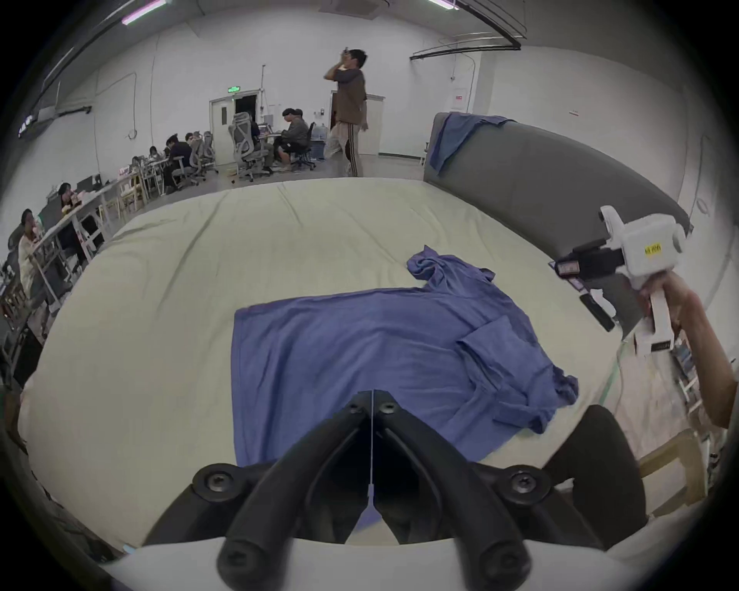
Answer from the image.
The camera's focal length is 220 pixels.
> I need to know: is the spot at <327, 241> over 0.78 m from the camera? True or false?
False.
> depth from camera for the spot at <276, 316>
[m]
Depth: 0.352 m.
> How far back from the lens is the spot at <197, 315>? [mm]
Depth: 333 mm.
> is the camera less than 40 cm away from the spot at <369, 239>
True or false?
False.
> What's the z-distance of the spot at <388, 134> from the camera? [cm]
Roughly 594.2 cm.
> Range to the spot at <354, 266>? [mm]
Roughly 492 mm from the viewpoint.
